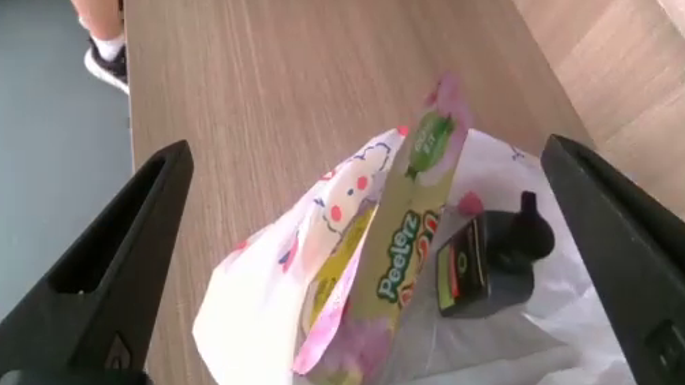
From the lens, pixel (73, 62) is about 115.2 cm away.
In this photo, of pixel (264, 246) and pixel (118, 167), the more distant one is pixel (118, 167).
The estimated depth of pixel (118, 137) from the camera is 107.8 cm.
